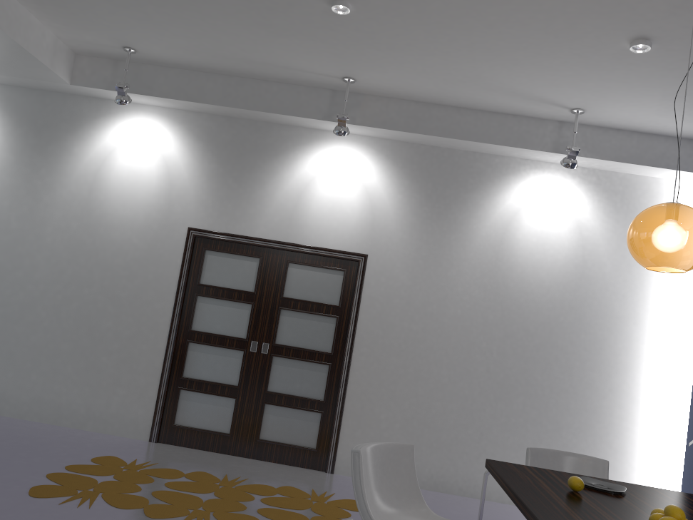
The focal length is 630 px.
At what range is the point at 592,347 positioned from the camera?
584 centimetres

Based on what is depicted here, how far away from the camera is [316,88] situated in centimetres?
591

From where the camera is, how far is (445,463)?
5.79 metres

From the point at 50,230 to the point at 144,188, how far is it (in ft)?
3.31

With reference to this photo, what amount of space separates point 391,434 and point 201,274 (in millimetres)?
2357

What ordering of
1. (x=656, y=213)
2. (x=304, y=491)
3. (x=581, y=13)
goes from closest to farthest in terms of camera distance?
(x=656, y=213) < (x=581, y=13) < (x=304, y=491)

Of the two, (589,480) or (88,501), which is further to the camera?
(88,501)

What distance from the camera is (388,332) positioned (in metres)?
5.94

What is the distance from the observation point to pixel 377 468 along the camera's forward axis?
3.19 metres

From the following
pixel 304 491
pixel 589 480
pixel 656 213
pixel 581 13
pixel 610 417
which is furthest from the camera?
pixel 610 417

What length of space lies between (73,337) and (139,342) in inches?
25.5

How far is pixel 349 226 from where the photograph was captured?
6.06 m

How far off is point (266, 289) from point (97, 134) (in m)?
2.29

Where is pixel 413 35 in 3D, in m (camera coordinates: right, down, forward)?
(0.48, -1.62, 4.57)

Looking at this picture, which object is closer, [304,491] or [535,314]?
[304,491]

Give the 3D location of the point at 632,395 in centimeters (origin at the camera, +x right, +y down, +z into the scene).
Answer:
(261, 124, 578)

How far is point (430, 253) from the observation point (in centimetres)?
600

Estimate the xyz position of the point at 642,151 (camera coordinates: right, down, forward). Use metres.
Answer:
(2.67, -0.98, 5.71)

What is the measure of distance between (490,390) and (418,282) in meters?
1.19

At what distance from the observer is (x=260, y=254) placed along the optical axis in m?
6.09

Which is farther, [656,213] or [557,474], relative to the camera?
[557,474]

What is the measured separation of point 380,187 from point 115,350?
298 cm

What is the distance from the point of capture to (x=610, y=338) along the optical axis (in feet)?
19.2
